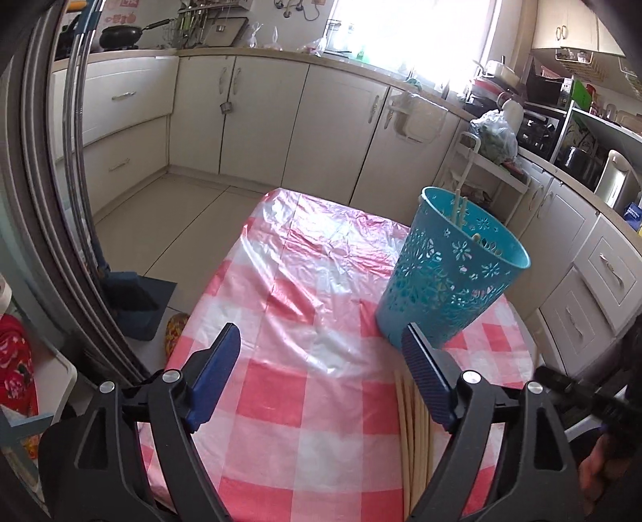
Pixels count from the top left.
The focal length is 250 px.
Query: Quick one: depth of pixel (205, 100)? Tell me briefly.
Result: The picture puts pixel (205, 100) at a depth of 37.9 inches.
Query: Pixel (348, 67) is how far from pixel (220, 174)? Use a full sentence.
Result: The real-world distance between pixel (220, 174) and pixel (348, 67) is approximately 34.4 inches.
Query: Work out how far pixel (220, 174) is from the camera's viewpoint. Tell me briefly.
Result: The picture puts pixel (220, 174) at a depth of 49.0 inches.
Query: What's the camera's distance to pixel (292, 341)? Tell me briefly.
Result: The camera depth at pixel (292, 341) is 9.3 inches.
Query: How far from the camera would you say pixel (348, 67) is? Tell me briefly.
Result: The distance between the lens and pixel (348, 67) is 32.8 inches.
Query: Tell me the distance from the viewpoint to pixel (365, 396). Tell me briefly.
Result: The z-distance from the camera to pixel (365, 396) is 8.2 inches.
